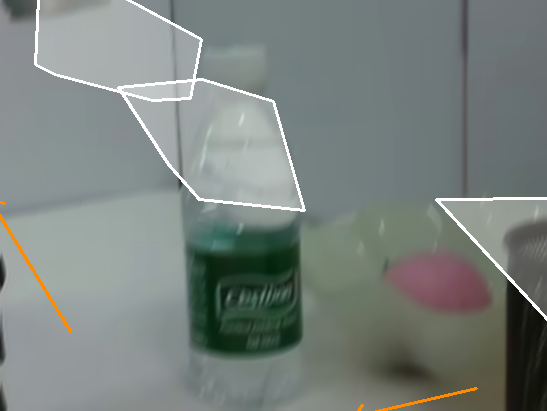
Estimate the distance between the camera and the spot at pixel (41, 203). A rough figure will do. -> 95 cm
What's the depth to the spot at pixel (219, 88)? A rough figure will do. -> 48 cm
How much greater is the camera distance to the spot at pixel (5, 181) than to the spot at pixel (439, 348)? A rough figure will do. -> 43 cm
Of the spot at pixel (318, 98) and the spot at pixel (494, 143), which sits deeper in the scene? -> the spot at pixel (318, 98)
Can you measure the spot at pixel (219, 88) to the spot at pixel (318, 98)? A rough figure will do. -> 36 cm
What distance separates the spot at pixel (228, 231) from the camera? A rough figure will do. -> 47 cm
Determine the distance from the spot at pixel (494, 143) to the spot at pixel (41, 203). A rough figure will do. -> 46 cm
